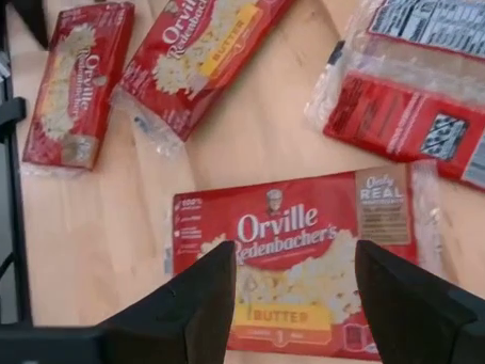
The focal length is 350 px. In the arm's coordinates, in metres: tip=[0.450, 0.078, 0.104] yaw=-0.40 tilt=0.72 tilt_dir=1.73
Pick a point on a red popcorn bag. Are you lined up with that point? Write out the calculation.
Red popcorn bag: at (294, 222)
Spot straight below the gripper: (357, 264)
Error right in the image ≈ -0.036 m
Error up in the image ≈ 0.025 m
Image right, in the arm's axes = (cos(yaw), sin(yaw)) = (cos(-0.40), sin(-0.40)) = (0.921, -0.389)
Image up, in the arm's axes = (-sin(yaw), cos(yaw)) = (0.389, 0.921)
Move = error right × image right + error up × image up = -0.036 × (0.921, -0.389) + 0.025 × (0.389, 0.921) = (-0.023, 0.037) m
Goal = tip + move = (0.450, 0.078) + (-0.023, 0.037) = (0.427, 0.115) m
Distance to move = √((-0.023)² + 0.037²) = 0.044 m
Lined up (within 0.02 m)? 0.044 ≥ 0.02, so no
